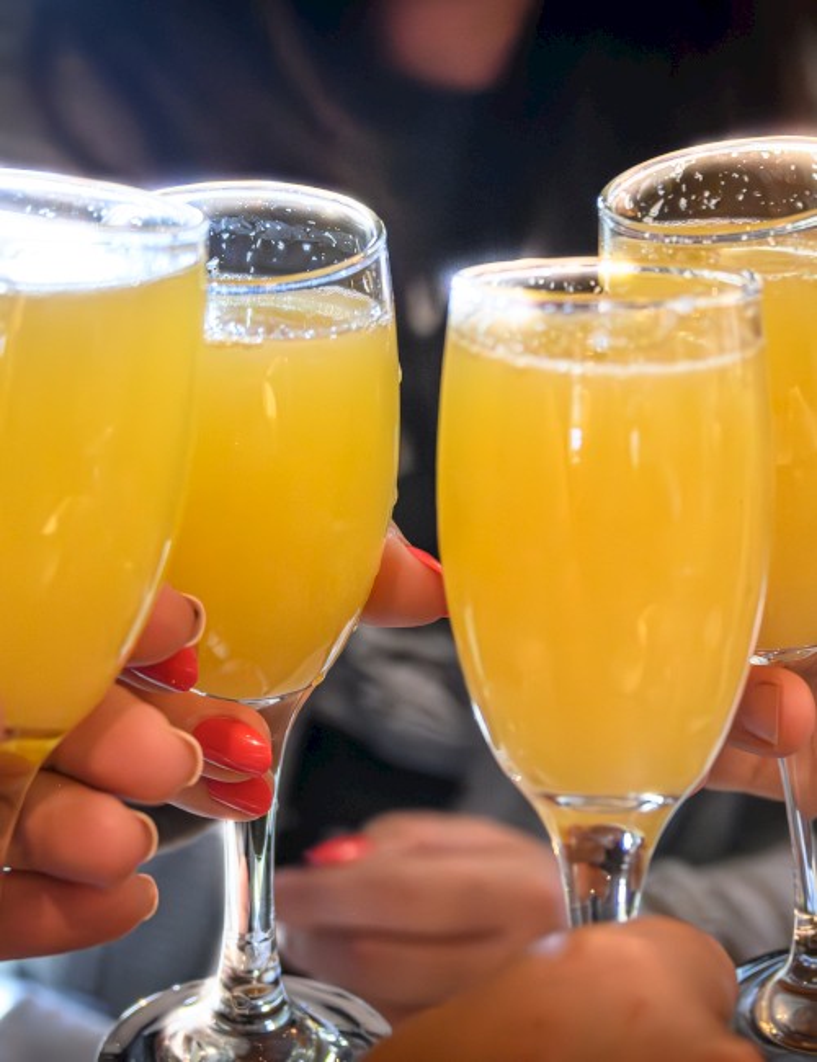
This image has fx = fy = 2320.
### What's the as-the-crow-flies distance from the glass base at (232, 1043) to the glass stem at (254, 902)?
2.7 centimetres.

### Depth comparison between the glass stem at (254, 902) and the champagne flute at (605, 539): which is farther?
The glass stem.

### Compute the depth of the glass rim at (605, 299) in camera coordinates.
36.7 centimetres.

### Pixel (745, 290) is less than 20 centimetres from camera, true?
No.

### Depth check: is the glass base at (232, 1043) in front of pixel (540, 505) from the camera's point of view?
No.

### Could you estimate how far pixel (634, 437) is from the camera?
36.8 centimetres.

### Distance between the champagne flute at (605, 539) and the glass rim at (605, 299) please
3.8 centimetres.

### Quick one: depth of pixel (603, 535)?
36.9 centimetres.

